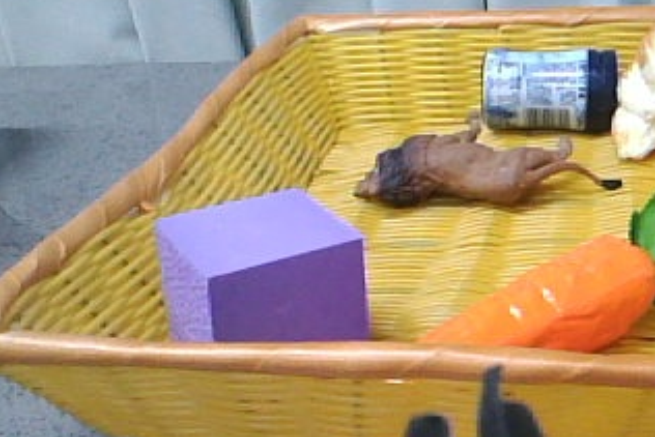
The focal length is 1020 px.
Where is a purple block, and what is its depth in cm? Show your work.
Location: (262, 266)
Edge pixels: (160, 265), (365, 265)
Span in pixels = 365 − 160 = 205 px
Actual span ≈ 7.3 cm
Depth = focal length × actual span ÷ span in pixels = 1020 × 7.3 ÷ 205 = 36.3 cm
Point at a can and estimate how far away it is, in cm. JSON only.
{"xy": [550, 90], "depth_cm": 60.1}
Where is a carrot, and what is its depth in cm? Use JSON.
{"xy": [554, 301], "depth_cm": 36.4}
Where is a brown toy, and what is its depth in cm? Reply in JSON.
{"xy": [461, 172], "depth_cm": 52.9}
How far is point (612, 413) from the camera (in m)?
0.305
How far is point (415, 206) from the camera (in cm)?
54.2
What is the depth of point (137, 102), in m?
0.749
